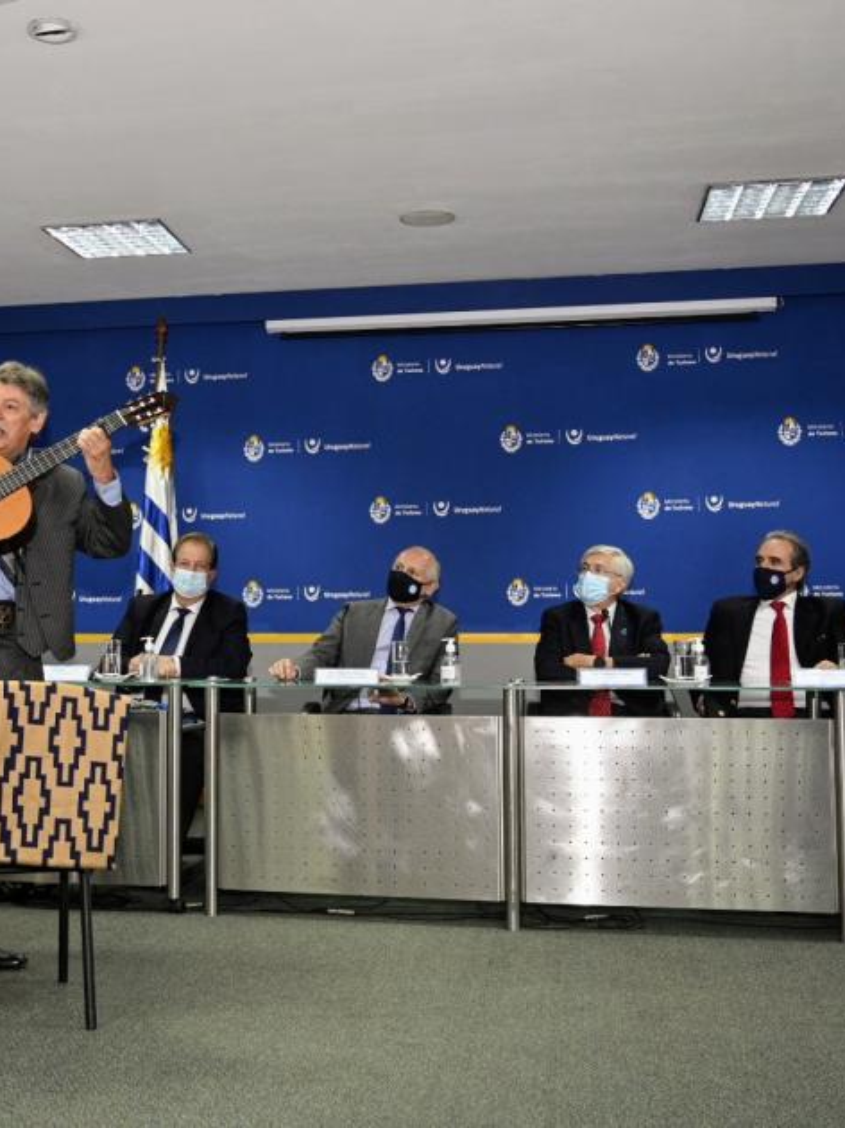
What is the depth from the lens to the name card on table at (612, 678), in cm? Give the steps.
Edges: (576, 679), (648, 679)
Physical span across the view ≈ 23.3 cm
Span in pixels = 648 - 576 = 72 px
Focal length ≈ 1340 px
Depth = focal length · physical span / span in pixels = 1340 · 23.3 / 72 = 433.6 cm
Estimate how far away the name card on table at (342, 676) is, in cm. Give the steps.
Edges: (312, 676), (379, 678)
Physical span across the view ≈ 22.6 cm
Span in pixels = √((379 - 312)² + (678 - 676)²) = 67 px
Depth = focal length · physical span / span in pixels = 1340 · 22.6 / 67 = 452.0 cm
